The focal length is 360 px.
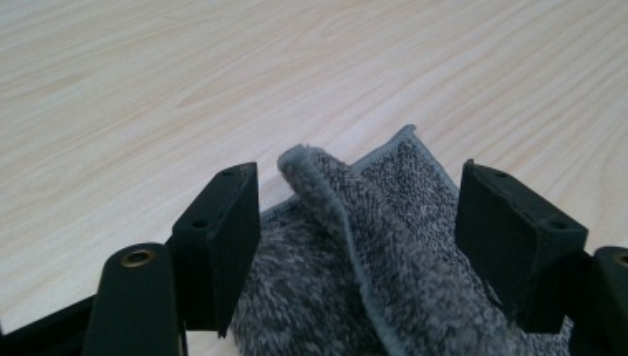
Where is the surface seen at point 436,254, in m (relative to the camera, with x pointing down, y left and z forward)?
(0.034, -0.055, 0.159)

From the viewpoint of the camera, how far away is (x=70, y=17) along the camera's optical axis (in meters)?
0.245

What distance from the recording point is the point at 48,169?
0.624ft

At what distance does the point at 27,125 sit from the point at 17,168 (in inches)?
1.10

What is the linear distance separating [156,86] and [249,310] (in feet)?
0.473

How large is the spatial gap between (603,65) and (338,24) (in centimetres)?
16.9

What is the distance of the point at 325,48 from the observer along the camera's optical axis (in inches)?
8.89

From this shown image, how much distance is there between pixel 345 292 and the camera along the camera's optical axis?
152mm

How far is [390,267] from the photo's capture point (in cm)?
14.3

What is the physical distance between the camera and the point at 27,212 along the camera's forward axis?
0.587 ft

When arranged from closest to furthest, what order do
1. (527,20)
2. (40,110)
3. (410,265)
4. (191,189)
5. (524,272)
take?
(524,272) < (410,265) < (191,189) < (40,110) < (527,20)

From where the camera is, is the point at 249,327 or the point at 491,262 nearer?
the point at 491,262

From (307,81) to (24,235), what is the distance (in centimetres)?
16.2

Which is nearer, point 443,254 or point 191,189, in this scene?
point 443,254

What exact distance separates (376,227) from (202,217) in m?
0.093

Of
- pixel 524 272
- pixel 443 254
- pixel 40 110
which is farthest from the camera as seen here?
pixel 40 110

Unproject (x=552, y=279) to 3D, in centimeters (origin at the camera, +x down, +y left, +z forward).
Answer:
(2.0, -4.7, 6.9)

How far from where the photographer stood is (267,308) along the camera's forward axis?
0.145 m

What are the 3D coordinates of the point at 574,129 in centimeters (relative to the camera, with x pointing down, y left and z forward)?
(-2.7, -14.5, 19.3)

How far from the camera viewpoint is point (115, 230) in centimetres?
17.4

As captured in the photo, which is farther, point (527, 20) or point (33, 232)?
point (527, 20)

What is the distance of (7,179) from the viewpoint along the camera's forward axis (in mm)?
188

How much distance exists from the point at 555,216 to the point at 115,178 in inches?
7.47
